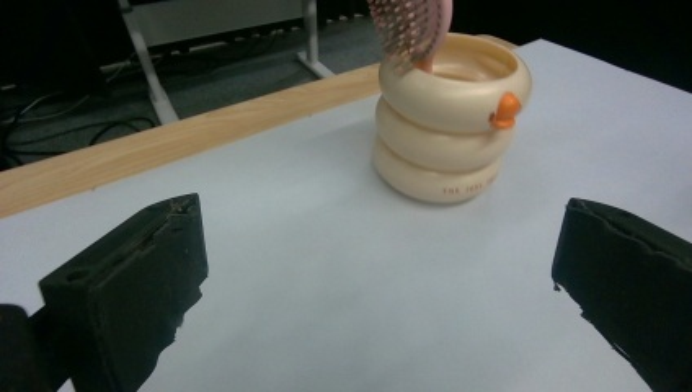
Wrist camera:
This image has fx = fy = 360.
width across the cream ribbed holder @ (448, 110) ... 96 mm
the cream ribbed holder @ (448, 110) range from camera ... 217 mm
